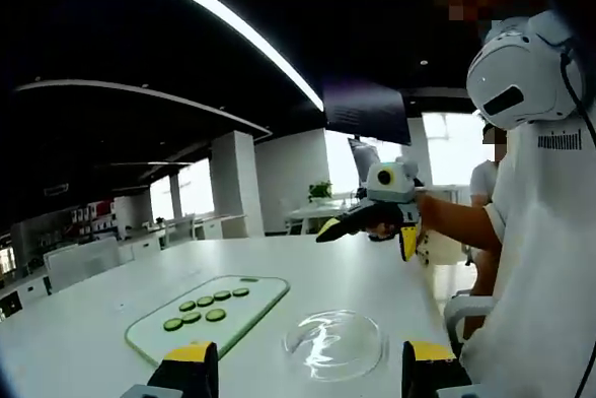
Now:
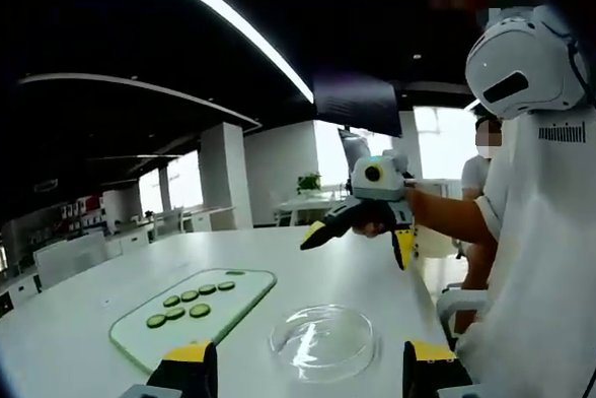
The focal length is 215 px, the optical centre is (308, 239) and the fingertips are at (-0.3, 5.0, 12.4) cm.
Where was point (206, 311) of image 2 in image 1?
[221, 315]
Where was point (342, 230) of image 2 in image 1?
[355, 229]
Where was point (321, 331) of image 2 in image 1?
[332, 335]
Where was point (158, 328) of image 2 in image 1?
[175, 331]
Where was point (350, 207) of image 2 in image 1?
[363, 207]
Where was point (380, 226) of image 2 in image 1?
[391, 228]
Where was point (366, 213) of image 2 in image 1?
[378, 215]
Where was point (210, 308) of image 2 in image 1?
[225, 312]
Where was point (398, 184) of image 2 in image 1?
[409, 187]
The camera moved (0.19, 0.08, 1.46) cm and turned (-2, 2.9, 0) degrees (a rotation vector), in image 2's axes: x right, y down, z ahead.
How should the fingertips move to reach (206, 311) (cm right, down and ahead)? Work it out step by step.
In image 1: (221, 315)
Lens distortion: too large to triangulate
Depth by eye: about 26.6 cm
Right of the camera: about -14.4 cm
Down from the camera: about 10.0 cm
Offset = (right, down, depth) - fingertips = (-14.4, 10.0, 26.6) - (-0.3, 5.0, 12.4) = (-14.1, 5.0, 14.2) cm
Between the fingers? no
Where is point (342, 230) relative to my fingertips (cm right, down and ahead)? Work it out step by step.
In image 1: (355, 229)
Lens distortion: small
With the camera's turn undone = (355, 229) rotated by (2, -2.9, 0) degrees = (344, 222)
Disparity in y = 222 - 230 = -8 px, too small to triangulate
Depth by eye: about 31.2 cm
Right of the camera = (x - centre x) * depth / focal length = (342 - 308) * 31.2 / 215 = 4.9 cm
Down from the camera = (y - centre y) * depth / focal length = (230 - 239) * 31.2 / 215 = -1.3 cm
Offset = (right, down, depth) - fingertips = (4.9, -1.3, 31.2) - (-0.3, 5.0, 12.4) = (5.2, -6.3, 18.8) cm
Between the fingers? no
